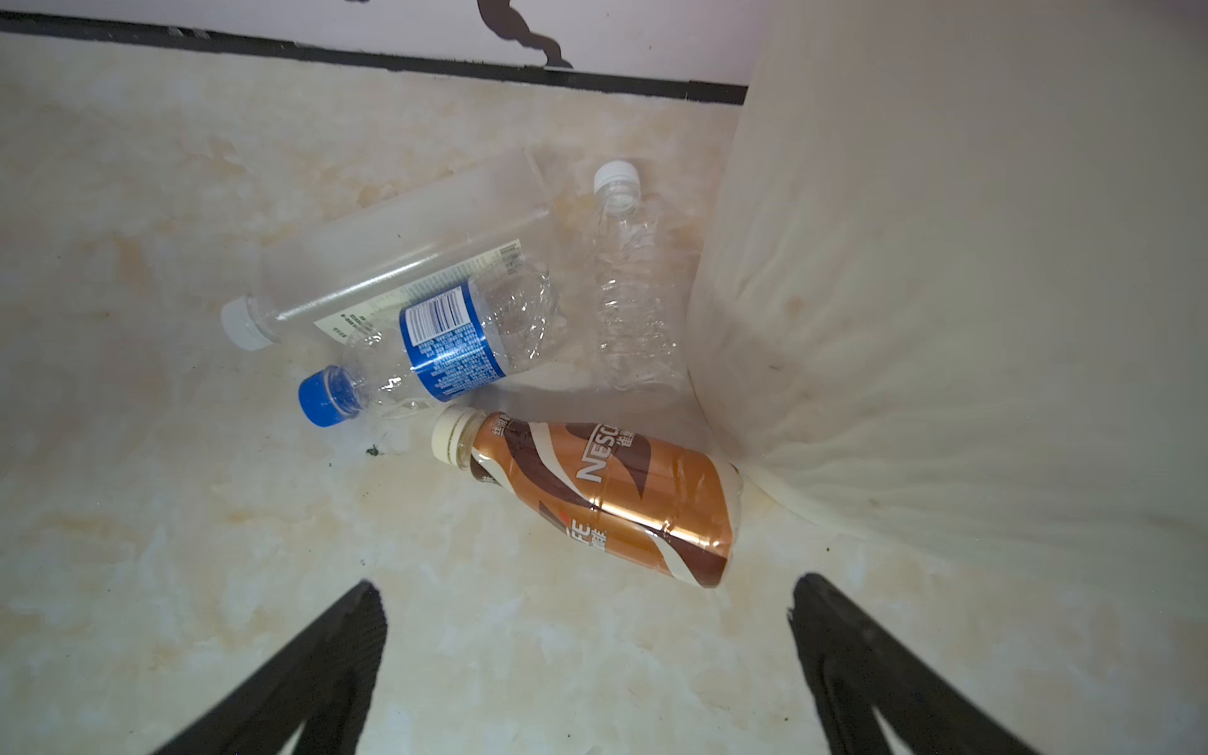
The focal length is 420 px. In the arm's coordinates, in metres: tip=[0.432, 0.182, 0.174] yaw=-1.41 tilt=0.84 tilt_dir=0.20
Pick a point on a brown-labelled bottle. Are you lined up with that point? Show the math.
Brown-labelled bottle: pixel (639, 496)
Spot straight below the gripper: (594, 558)
Gap right in the image: about 0.023 m
Gap up in the image: about 0.028 m
Image right, in the arm's axes = (cos(yaw), sin(yaw)) = (cos(-1.41), sin(-1.41)) = (0.160, -0.987)
Image up, in the arm's axes = (-sin(yaw), cos(yaw)) = (0.987, 0.160)
Move = gap right * image right + gap up * image up = 0.023 * (0.160, -0.987) + 0.028 * (0.987, 0.160) = (0.031, -0.018) m
Goal = tip + move = (0.432, 0.182) + (0.031, -0.018) = (0.463, 0.164) m
Length of the move = sqrt(0.031^2 + (-0.018)^2) = 0.036 m
Lined up (within 0.02 m)? 0.036 >= 0.02, so no
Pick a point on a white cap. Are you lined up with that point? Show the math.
White cap: pixel (245, 334)
Spot straight below the gripper: (594, 558)
Gap right in the image: about -0.203 m
Gap up in the image: about 0.117 m
Image right, in the arm's axes = (cos(yaw), sin(yaw)) = (cos(-1.41), sin(-1.41)) = (0.160, -0.987)
Image up, in the arm's axes = (-sin(yaw), cos(yaw)) = (0.987, 0.160)
Move = gap right * image right + gap up * image up = -0.203 * (0.160, -0.987) + 0.117 * (0.987, 0.160) = (0.083, 0.219) m
Goal = tip + move = (0.432, 0.182) + (0.083, 0.219) = (0.515, 0.401) m
Length of the move = sqrt(0.083^2 + 0.219^2) = 0.234 m
Lined up (within 0.02 m)? 0.234 >= 0.02, so no
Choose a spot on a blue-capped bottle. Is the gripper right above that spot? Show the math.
Blue-capped bottle: pixel (475, 334)
Spot straight below the gripper: (594, 558)
Gap right in the image: about -0.061 m
Gap up in the image: about 0.107 m
Image right, in the arm's axes = (cos(yaw), sin(yaw)) = (cos(-1.41), sin(-1.41)) = (0.160, -0.987)
Image up, in the arm's axes = (-sin(yaw), cos(yaw)) = (0.987, 0.160)
Move = gap right * image right + gap up * image up = -0.061 * (0.160, -0.987) + 0.107 * (0.987, 0.160) = (0.096, 0.077) m
Goal = tip + move = (0.432, 0.182) + (0.096, 0.077) = (0.528, 0.259) m
Length of the move = sqrt(0.096^2 + 0.077^2) = 0.123 m
Lined up (within 0.02 m)? 0.123 >= 0.02, so no
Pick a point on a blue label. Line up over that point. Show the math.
Blue label: pixel (455, 365)
Spot straight below the gripper: (594, 558)
Gap right in the image: about -0.073 m
Gap up in the image: about 0.093 m
Image right, in the arm's axes = (cos(yaw), sin(yaw)) = (cos(-1.41), sin(-1.41)) = (0.160, -0.987)
Image up, in the arm's axes = (-sin(yaw), cos(yaw)) = (0.987, 0.160)
Move = gap right * image right + gap up * image up = -0.073 * (0.160, -0.987) + 0.093 * (0.987, 0.160) = (0.080, 0.087) m
Goal = tip + move = (0.432, 0.182) + (0.080, 0.087) = (0.512, 0.269) m
Length of the move = sqrt(0.080^2 + 0.087^2) = 0.118 m
Lined up already (within 0.02 m)? 0.118 >= 0.02, so no
